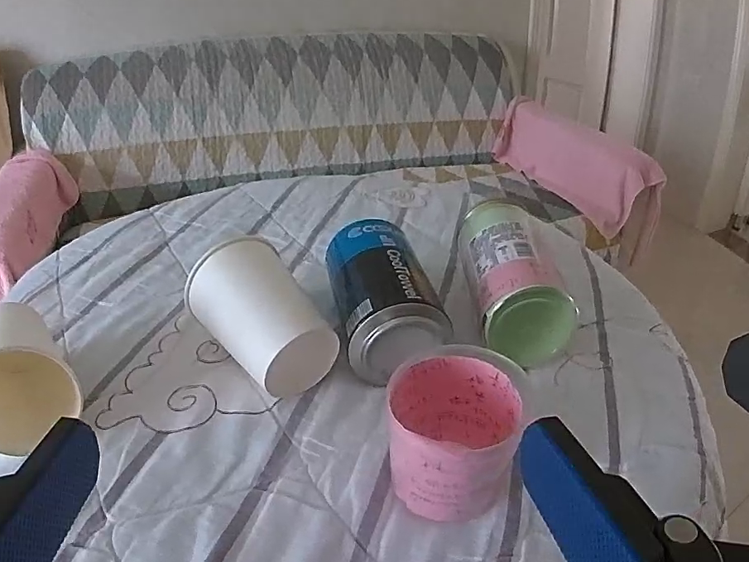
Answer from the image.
Sliding the white paper cup at x=241, y=291 straight sideways out of the frame, which way is the shorter trip, right or left? Left
Scanning this photo from top to bottom, which of the pink cup at x=452, y=410 or the white paper cup at x=241, y=291 do you reach last? The pink cup
Which has less clearance from the photo's top edge, the pink cup at x=452, y=410 or the white paper cup at x=241, y=291? The white paper cup
Consider two statements: the pink cup at x=452, y=410 is to the right of the white paper cup at x=241, y=291, and the pink cup at x=452, y=410 is to the left of the white paper cup at x=241, y=291. Which statement holds, the second claim or the first claim? The first claim
